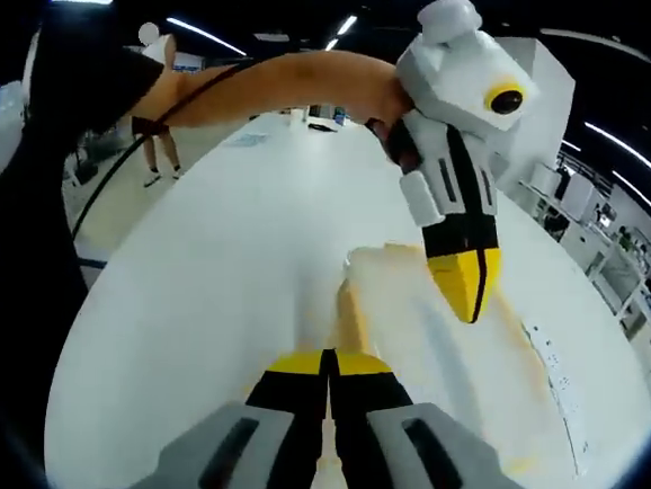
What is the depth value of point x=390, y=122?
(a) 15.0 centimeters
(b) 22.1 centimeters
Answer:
a
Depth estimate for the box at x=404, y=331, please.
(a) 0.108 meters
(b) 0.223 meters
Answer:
b
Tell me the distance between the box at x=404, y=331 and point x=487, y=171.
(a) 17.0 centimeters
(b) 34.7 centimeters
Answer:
a
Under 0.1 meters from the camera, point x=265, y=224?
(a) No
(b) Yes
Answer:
a
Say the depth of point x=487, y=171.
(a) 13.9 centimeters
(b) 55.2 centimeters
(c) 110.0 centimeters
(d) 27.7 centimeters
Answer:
a
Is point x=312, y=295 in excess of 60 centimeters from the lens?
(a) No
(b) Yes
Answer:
a
